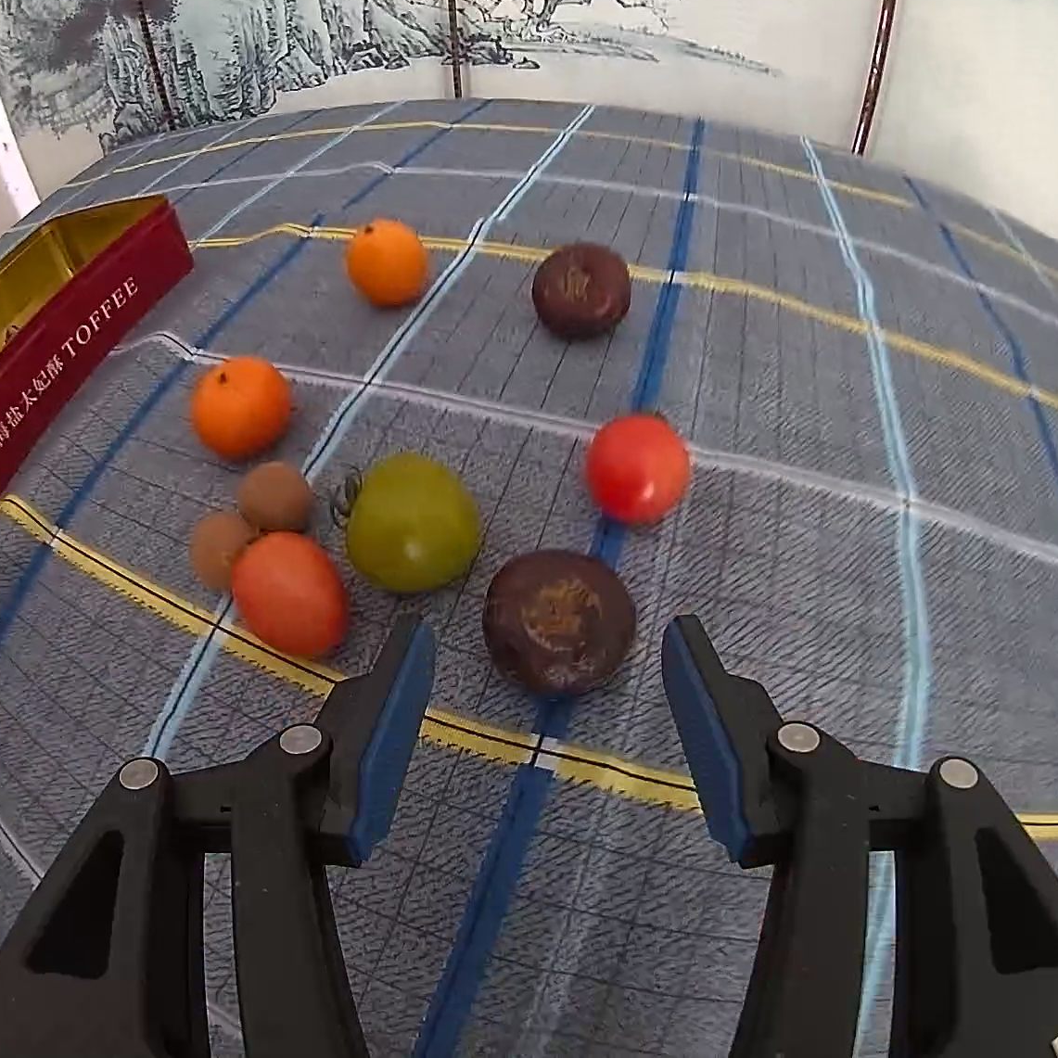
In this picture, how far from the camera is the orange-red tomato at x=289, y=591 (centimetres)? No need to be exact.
13 centimetres

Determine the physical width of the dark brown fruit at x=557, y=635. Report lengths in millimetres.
38 millimetres

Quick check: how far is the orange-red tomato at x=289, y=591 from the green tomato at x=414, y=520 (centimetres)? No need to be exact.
4 centimetres

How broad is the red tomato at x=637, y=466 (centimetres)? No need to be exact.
3 centimetres

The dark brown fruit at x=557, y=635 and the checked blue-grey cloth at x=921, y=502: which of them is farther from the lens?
the checked blue-grey cloth

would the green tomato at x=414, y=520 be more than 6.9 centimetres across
no

